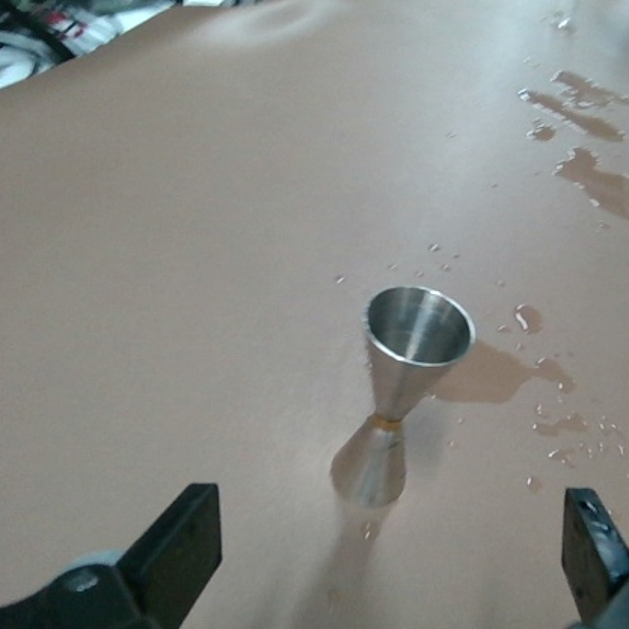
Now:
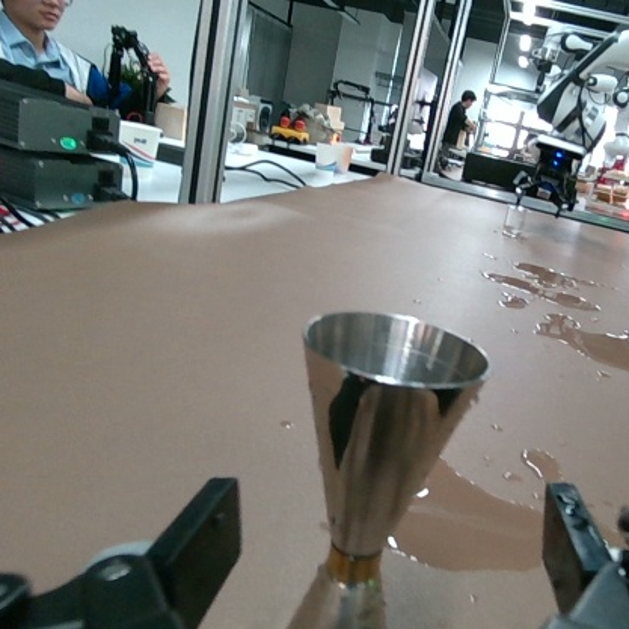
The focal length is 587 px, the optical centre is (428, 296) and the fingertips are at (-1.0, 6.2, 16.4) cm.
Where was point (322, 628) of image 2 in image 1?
[367, 449]
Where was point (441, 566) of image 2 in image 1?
[442, 398]
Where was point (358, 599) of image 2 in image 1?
[389, 437]
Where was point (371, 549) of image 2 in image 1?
[398, 417]
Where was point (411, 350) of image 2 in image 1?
[431, 308]
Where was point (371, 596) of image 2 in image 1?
[397, 436]
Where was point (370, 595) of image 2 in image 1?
[396, 436]
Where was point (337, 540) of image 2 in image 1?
[378, 411]
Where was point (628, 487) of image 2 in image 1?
[591, 342]
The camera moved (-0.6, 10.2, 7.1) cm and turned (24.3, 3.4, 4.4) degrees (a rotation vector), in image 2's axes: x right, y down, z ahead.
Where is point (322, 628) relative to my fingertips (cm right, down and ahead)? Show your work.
Match in image 1: (367, 449)
Lens distortion: small
Without the rotation = (367, 449) rotated by (-24.3, -3.4, -4.4) degrees = (338, 780)
Disparity in y = 780 - 628 = 152 px
Pixels from centre = 780 - 296 = 484 px
Depth = (focal length * move down - pixels from centre * move ahead) / disparity = (587 * 10.2 - 484 * 7.1) / 152 = (5987.4 - 3436.4) / 152 = 2551 / 152 = 16.8 cm
Right of the camera = (x - centre x) * depth / focal length = (322 - 428) * 16.8 / 587 = -3.0 cm
Down from the camera = (y - centre y) * depth / focal length = (628 - 296) * 16.8 / 587 = 9.5 cm
Offset = (right, down, depth) - fingertips = (-3.0, 9.5, 16.8) - (-1.0, 6.2, 16.4) = (-2.0, 3.3, 0.4) cm
Between the fingers? no
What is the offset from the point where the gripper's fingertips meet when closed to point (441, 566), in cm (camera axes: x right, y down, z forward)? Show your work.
Match in image 1: (442, 398)
Lens distortion: small
Without the rotation = (442, 398) rotated by (-24.3, -3.4, -4.4) degrees = (426, 694)
Disparity in y = 694 - 566 = 128 px
Pixels from centre = 694 - 296 = 398 px
Depth = (focal length * move down - pixels from centre * move ahead) / disparity = (587 * 10.2 - 398 * 7.1) / 128 = (5987.4 - 2825.8) / 128 = 3161.6 / 128 = 24.7 cm
Right of the camera = (x - centre x) * depth / focal length = (441 - 428) * 24.7 / 587 = 0.5 cm
Down from the camera = (y - centre y) * depth / focal length = (566 - 296) * 24.7 / 587 = 11.4 cm
Offset = (right, down, depth) - fingertips = (0.5, 11.4, 24.7) - (-1.0, 6.2, 16.4) = (1.5, 5.2, 8.3) cm
Between the fingers? no
